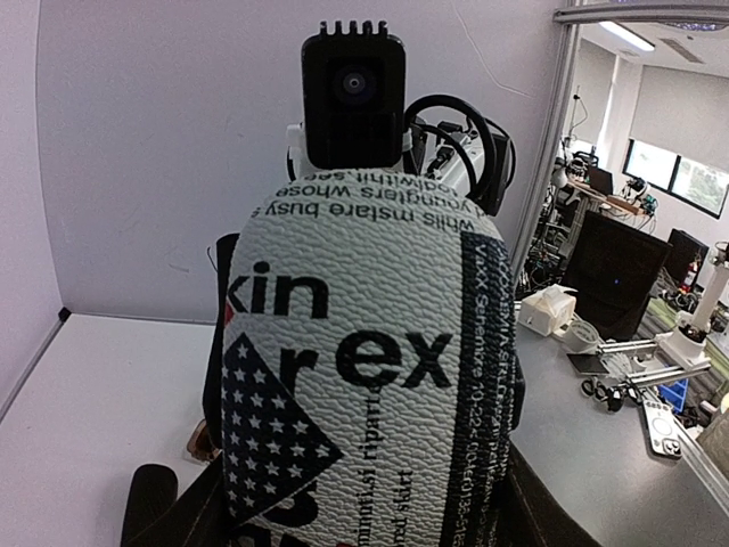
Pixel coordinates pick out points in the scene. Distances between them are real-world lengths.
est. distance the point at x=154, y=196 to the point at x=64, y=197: 20.8 centimetres
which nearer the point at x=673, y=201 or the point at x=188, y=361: The point at x=188, y=361
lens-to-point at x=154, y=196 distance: 66.7 centimetres
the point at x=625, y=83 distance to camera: 399.1 centimetres
